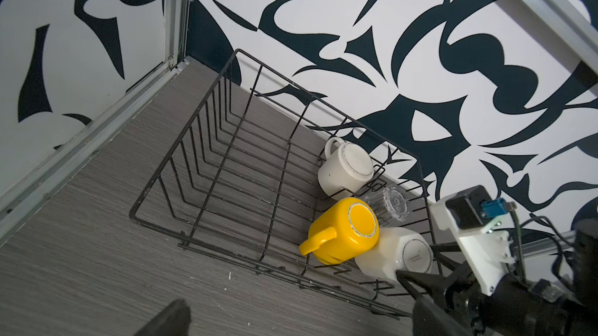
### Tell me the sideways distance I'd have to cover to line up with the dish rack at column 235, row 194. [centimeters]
10.5 cm to the left.

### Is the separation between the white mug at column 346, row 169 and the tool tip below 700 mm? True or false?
True.

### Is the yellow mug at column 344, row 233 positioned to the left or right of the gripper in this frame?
Right.

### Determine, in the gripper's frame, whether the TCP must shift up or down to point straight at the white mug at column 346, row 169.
Down.

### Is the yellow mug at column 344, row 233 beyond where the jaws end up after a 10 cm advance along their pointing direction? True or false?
True.

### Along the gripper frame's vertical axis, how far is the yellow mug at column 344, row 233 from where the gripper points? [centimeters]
11.3 cm down.

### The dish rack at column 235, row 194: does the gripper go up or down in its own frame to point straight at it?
Down.

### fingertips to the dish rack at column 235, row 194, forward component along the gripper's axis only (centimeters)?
Approx. 28.7 cm.

